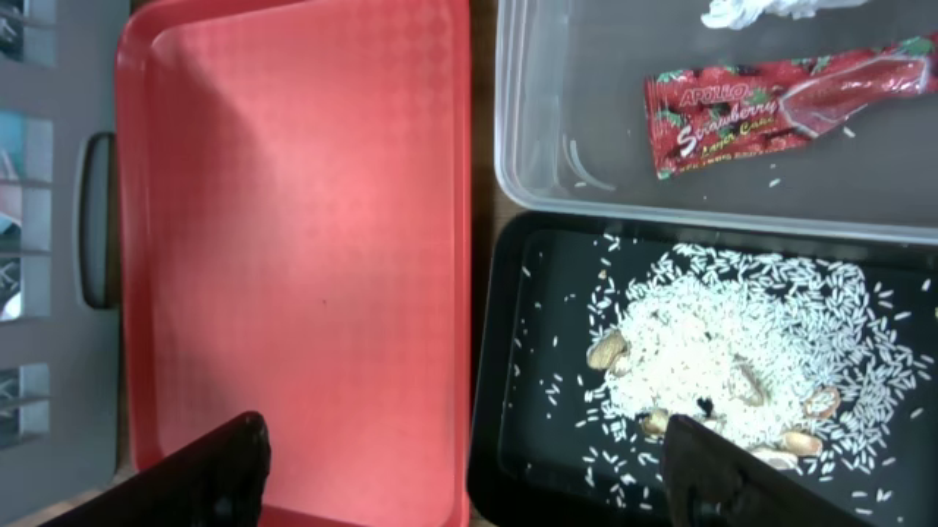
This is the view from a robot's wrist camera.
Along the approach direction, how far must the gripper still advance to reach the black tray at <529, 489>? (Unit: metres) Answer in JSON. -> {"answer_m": 0.143}
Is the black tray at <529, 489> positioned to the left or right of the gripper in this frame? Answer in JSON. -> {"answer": "right"}
